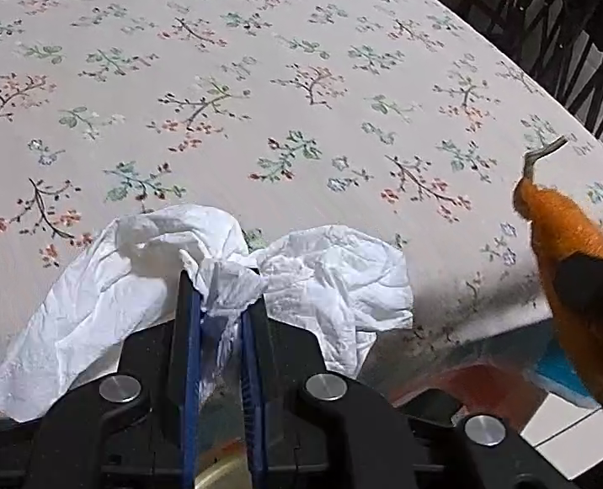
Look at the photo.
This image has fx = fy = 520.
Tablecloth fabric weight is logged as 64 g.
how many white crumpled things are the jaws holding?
Just one.

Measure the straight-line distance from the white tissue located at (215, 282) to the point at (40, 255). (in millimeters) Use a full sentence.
As the crow flies, the white tissue located at (215, 282) to the point at (40, 255) is 129 mm.

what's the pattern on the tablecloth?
It has small sprigs of flowers and leaves, mostly in red, orange, green and blue, on a pale background.

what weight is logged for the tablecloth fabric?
64 g

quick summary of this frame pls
A black gripper with blue-edged jaws pinches a crumpled white tissue at the edge of a table with a floral cloth, with an orange item with a bent metal tip off to the right.

